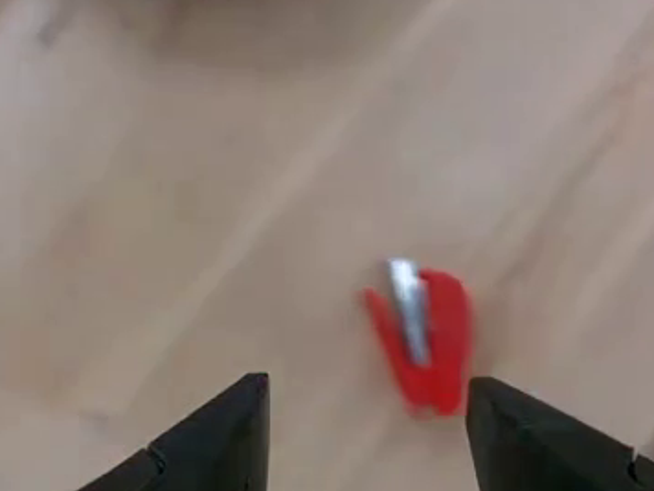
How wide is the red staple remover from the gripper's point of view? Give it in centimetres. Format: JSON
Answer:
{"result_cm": 2.5}
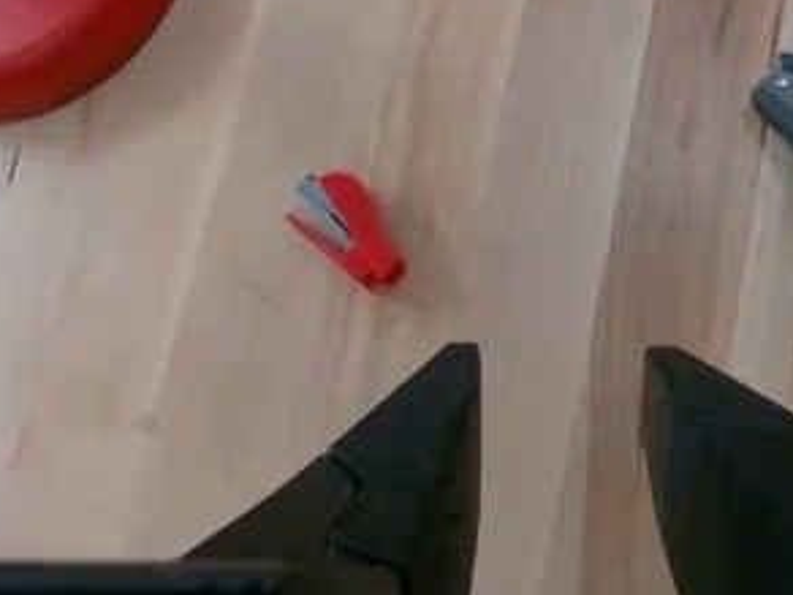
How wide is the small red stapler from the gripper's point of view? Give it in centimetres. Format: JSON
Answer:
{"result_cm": 2.2}
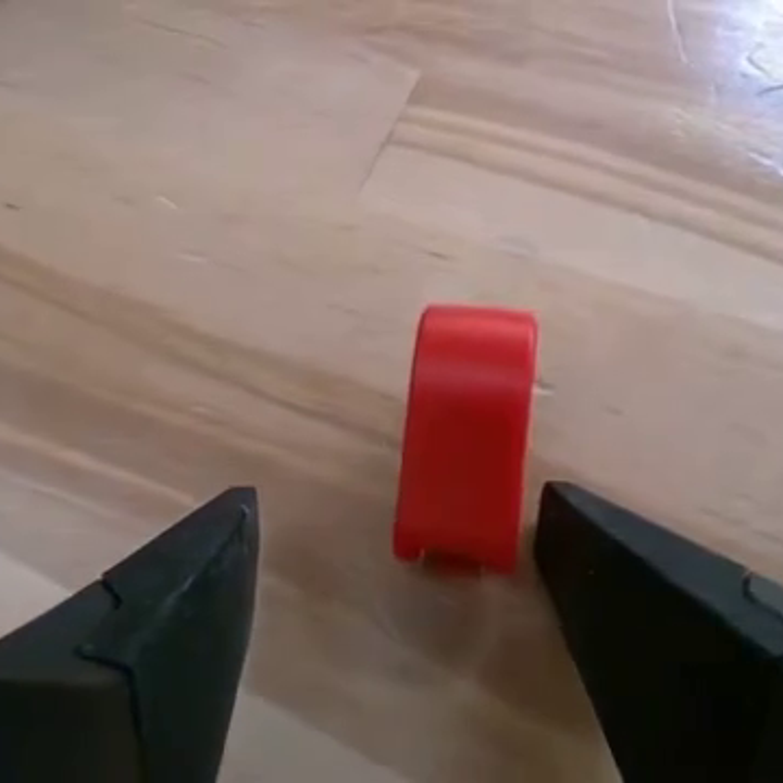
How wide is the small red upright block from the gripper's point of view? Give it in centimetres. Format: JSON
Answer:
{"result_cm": 1.6}
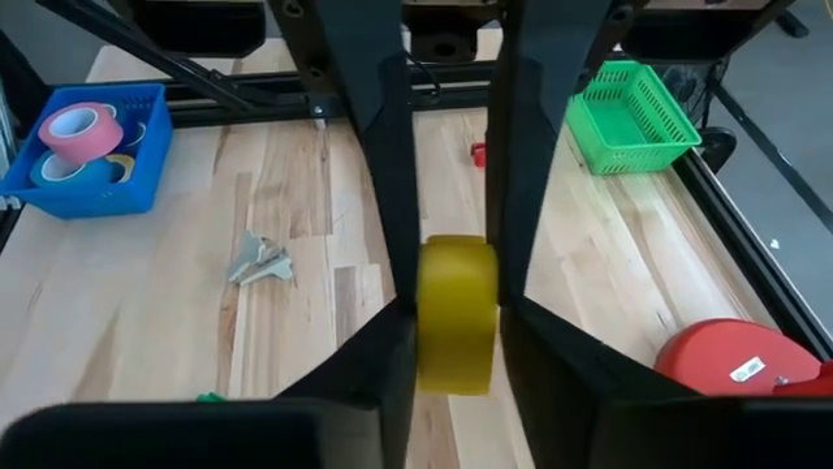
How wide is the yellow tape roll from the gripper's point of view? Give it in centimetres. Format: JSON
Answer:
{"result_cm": 1.8}
